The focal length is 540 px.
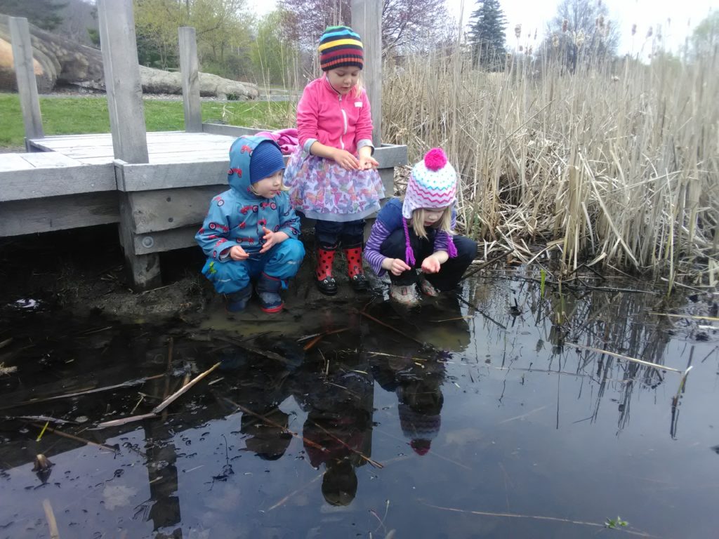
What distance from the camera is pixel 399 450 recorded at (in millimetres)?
1825

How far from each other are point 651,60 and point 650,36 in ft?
0.51

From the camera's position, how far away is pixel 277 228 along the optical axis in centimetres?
302

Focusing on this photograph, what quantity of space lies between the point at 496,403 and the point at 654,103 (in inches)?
97.0

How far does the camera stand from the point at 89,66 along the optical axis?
1753 centimetres

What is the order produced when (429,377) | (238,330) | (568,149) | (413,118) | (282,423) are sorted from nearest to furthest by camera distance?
(282,423) → (429,377) → (238,330) → (568,149) → (413,118)

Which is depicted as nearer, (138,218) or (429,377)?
(429,377)

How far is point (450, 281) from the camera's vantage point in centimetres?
322

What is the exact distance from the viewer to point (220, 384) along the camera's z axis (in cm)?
223

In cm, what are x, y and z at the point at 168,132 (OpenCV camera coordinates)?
(-195, -140, 548)

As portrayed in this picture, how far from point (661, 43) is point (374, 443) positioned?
9.58 ft

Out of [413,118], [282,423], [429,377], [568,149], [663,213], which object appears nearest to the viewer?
[282,423]

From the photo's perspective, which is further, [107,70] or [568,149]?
[568,149]

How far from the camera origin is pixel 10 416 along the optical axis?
199 centimetres

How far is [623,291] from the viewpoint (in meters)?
3.26

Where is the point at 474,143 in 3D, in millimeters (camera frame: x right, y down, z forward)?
(966, -1061, 4504)

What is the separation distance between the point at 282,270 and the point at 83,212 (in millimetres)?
1135

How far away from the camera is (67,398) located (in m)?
2.11

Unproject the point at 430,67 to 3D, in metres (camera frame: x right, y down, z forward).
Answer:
(0.70, -1.98, 5.23)

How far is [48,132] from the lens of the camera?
8.16m

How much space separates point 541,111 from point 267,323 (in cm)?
334

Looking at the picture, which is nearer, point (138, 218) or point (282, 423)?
point (282, 423)

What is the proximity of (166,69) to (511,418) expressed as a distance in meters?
24.1
